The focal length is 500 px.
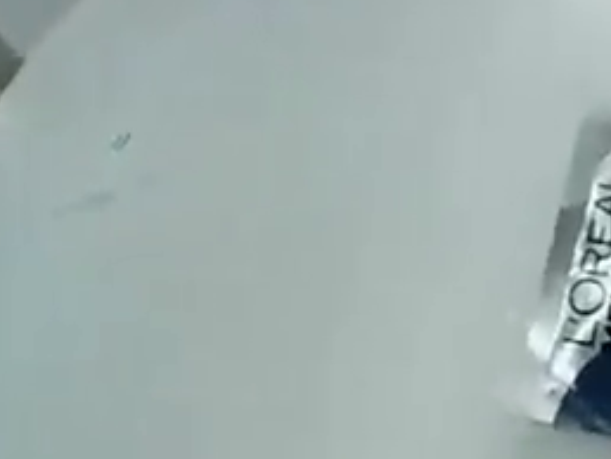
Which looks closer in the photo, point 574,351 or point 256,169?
point 574,351

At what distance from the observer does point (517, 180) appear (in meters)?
0.17

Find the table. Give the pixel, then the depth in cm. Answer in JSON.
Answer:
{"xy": [242, 221], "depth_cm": 21.9}

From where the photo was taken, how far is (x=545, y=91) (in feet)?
0.60

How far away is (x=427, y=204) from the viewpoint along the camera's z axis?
0.581ft

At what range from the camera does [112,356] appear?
22.5cm

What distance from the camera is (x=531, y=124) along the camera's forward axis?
0.18 metres

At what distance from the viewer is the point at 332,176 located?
20.6cm

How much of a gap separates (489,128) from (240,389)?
5.25 inches

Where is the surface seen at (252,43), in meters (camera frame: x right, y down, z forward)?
(-0.043, -0.116, 0.303)

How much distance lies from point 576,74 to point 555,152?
4.6cm

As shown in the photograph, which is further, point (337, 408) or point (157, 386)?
point (157, 386)

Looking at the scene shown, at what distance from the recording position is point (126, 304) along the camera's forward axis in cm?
23.6

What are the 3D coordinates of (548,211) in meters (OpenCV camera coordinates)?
(0.079, -0.008, 0.153)

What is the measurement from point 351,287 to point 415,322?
0.03 m

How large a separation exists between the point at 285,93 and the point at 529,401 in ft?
0.63

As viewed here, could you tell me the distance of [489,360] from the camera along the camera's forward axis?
13.8 cm

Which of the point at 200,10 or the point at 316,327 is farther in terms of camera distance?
the point at 200,10
